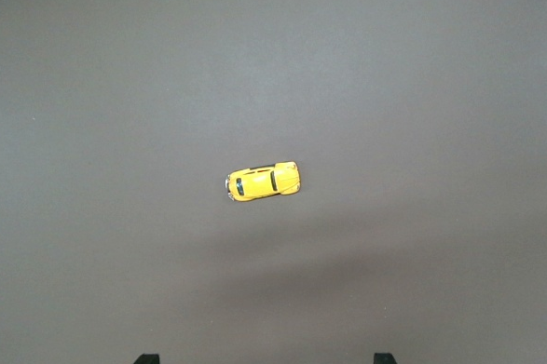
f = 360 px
Which way to the yellow beetle car from the tool tip, left or right?
left
How far back from the lens is the yellow beetle car? In cm, please.
52
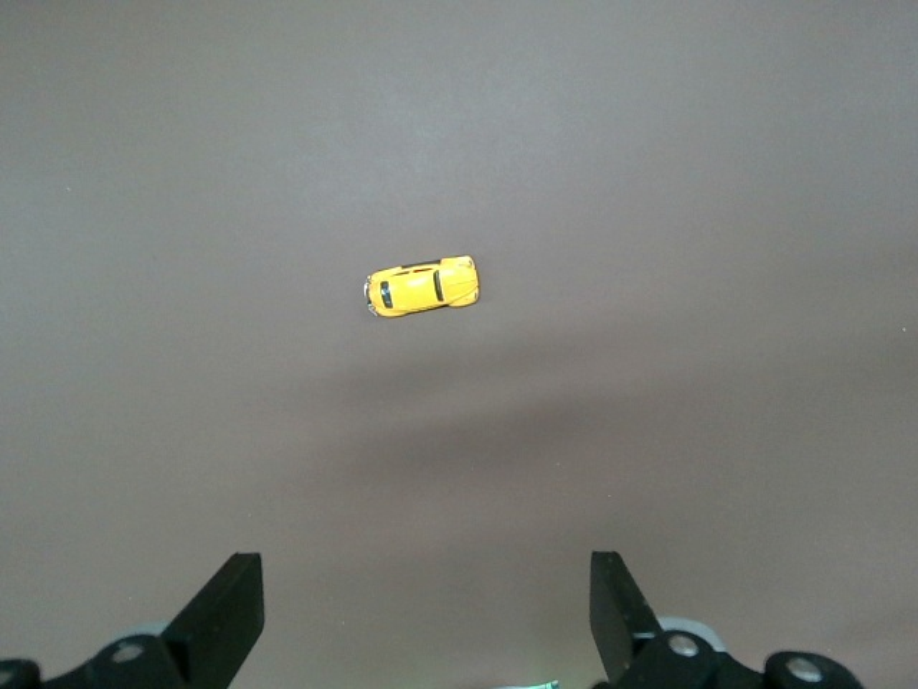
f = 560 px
Which way to the yellow beetle car from the tool tip, left or right?
left
How far back from the lens is the yellow beetle car? In cm, please.
52
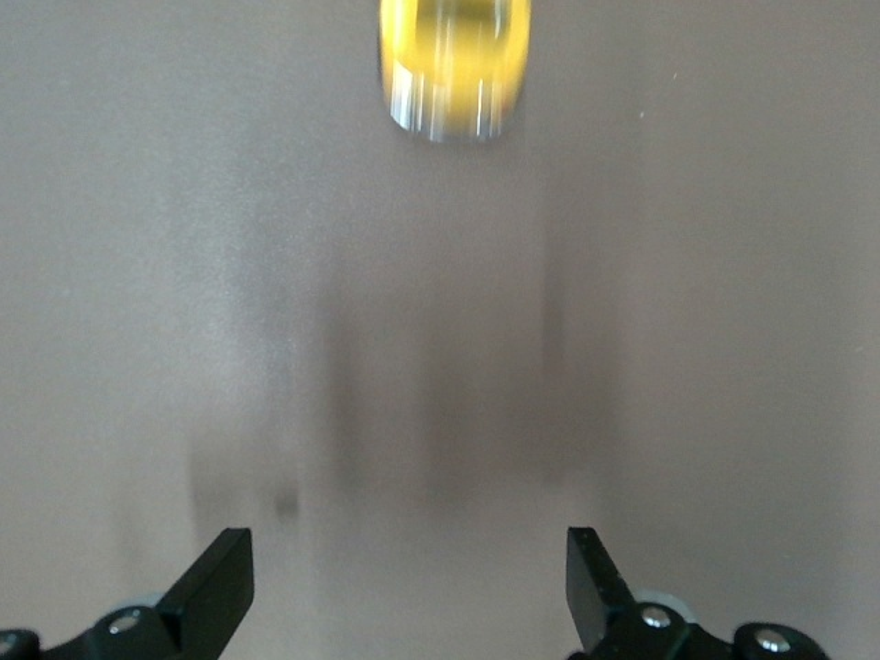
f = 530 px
Which way to the yellow beetle car from the tool tip, left or right?
right
How far back from the lens is the yellow beetle car? In cm, please.
15
